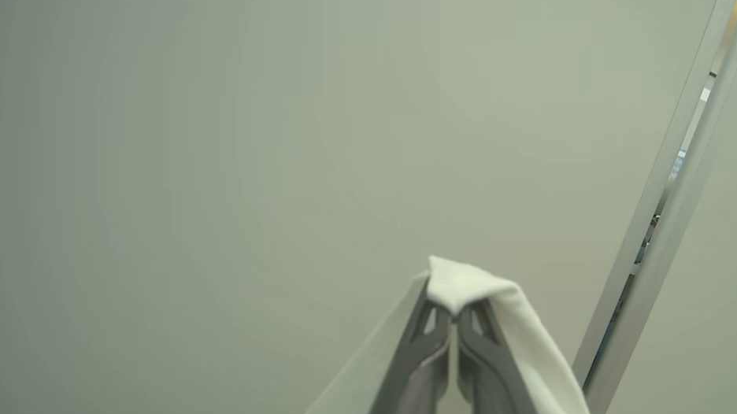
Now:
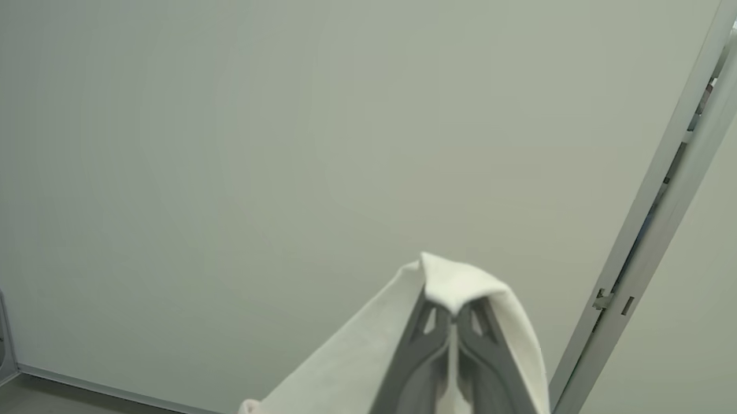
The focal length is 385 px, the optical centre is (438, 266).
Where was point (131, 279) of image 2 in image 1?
[53, 379]
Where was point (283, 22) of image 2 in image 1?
[258, 142]
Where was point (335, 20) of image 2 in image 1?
[309, 145]
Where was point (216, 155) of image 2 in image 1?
[171, 257]
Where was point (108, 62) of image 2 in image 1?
[76, 160]
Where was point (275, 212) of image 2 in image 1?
[225, 319]
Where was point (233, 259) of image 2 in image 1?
[171, 365]
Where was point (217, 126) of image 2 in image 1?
[177, 230]
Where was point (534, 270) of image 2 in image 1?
hidden
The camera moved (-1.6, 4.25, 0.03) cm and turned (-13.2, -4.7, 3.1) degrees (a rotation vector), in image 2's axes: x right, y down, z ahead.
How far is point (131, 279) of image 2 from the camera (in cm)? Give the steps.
In image 1: (53, 379)
Lens distortion: too large to triangulate
Estimated depth ~ 62.1 cm
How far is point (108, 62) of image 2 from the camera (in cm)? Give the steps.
In image 1: (76, 160)
Lens distortion: too large to triangulate
Estimated depth ~ 50.2 cm
